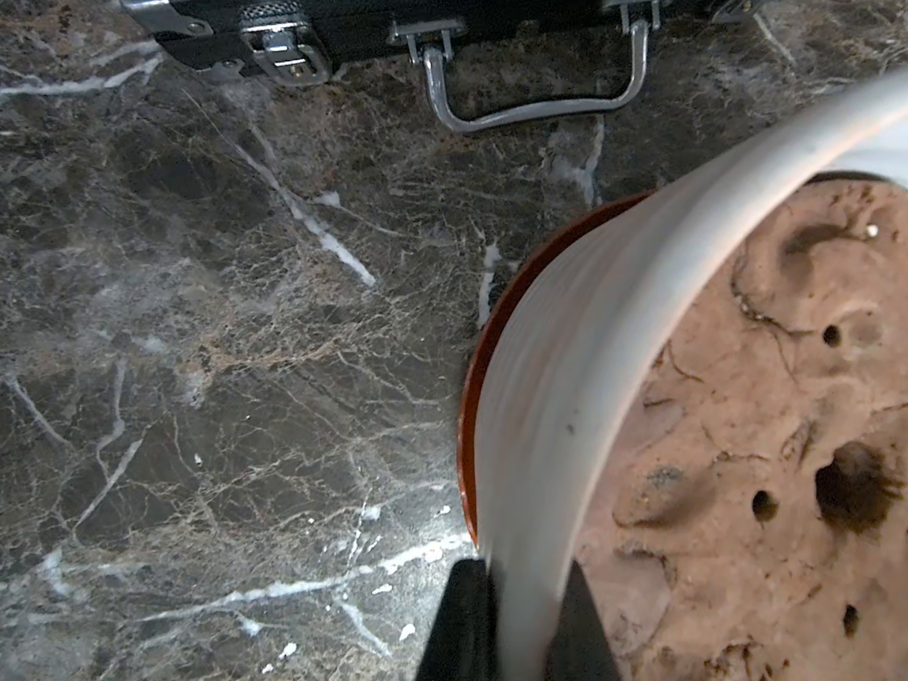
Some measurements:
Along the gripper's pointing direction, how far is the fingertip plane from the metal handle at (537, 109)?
Estimated 0.186 meters.
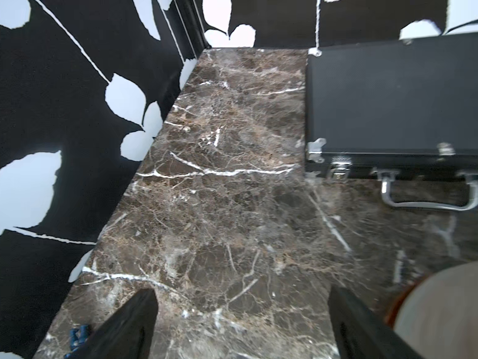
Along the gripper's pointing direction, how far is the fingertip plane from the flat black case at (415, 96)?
Estimated 0.227 meters.
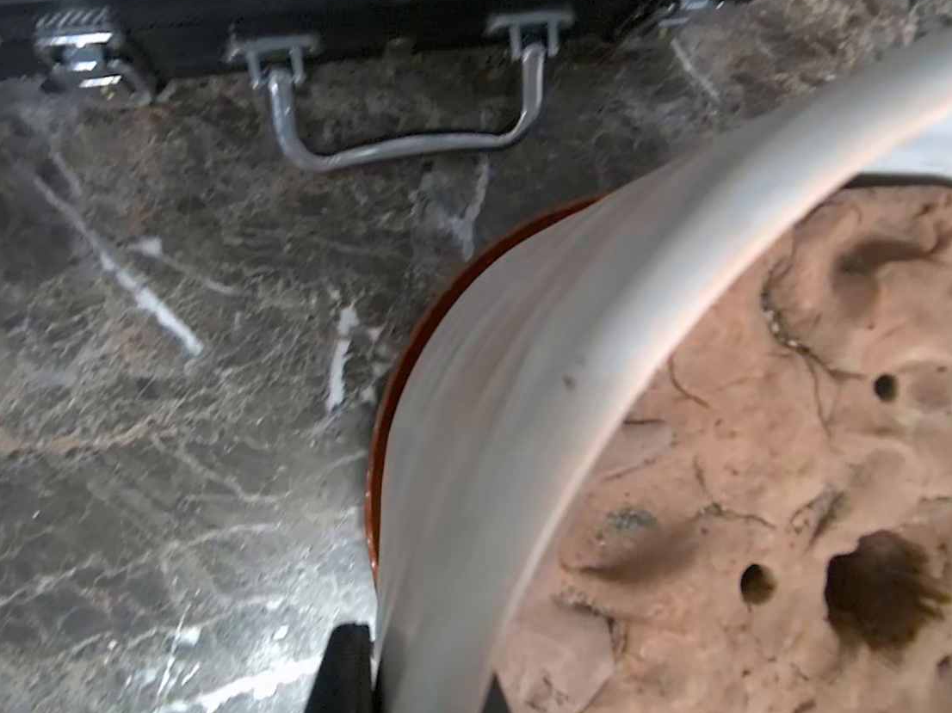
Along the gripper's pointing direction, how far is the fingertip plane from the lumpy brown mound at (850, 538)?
Estimated 0.020 meters.
